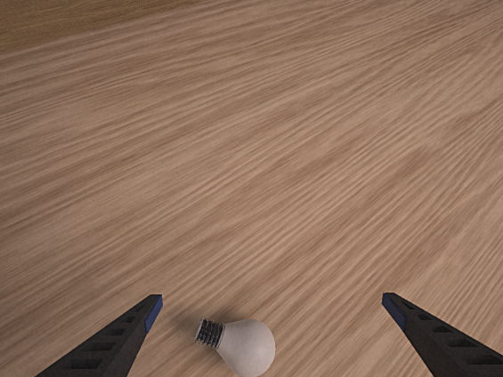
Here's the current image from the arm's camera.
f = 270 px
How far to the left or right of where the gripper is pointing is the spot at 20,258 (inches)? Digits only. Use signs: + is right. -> -6.9
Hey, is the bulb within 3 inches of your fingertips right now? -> Yes.
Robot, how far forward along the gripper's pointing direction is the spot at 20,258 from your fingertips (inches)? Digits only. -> 2.4
